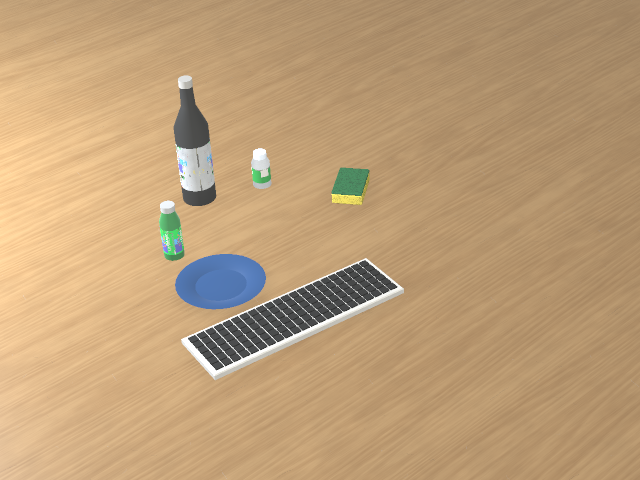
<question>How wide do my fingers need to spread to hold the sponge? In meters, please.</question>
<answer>0.07 metres</answer>
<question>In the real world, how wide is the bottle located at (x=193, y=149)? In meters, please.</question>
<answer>0.07 metres</answer>
